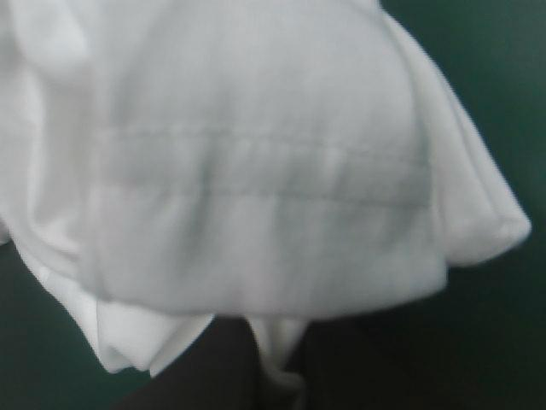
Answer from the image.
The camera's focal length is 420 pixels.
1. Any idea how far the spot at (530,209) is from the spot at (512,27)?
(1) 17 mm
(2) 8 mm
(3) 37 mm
3
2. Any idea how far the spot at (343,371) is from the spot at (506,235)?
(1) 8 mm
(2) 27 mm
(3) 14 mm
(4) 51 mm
4
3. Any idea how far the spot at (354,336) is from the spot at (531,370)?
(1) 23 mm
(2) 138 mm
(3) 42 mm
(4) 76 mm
3
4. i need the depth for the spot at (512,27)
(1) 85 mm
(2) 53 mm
1
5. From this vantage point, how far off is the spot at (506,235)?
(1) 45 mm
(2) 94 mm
2
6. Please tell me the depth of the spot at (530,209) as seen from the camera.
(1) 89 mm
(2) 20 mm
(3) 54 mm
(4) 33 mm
1
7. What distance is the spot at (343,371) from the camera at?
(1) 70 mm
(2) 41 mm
1
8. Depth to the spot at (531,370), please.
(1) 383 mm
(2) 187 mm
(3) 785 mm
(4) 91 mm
4
